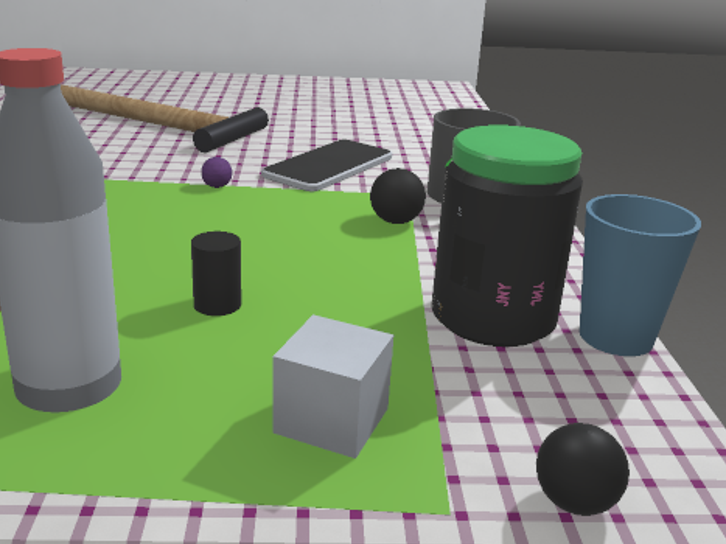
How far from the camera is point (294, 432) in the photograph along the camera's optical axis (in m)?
0.425

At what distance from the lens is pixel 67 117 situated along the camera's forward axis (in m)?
0.389

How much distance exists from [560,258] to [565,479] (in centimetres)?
17.2

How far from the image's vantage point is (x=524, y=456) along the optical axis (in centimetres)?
42.6

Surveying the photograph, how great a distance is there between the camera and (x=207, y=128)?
843mm

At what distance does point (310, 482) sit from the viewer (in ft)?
1.305

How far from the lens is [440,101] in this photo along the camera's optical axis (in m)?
1.103

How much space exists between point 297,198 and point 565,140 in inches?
11.94

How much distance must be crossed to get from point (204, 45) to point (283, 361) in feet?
2.901

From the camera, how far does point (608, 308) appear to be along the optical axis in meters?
0.509

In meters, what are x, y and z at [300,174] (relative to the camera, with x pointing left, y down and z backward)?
(0.061, -0.096, -0.779)

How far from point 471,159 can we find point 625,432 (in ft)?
0.589

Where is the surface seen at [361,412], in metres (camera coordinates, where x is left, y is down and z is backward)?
(0.001, 0.072, -0.408)

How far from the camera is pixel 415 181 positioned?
0.678 m

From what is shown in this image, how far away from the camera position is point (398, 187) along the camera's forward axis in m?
0.670

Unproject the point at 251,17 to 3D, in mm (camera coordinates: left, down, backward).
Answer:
(166, -376, -1165)

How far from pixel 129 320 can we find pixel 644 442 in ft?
1.071
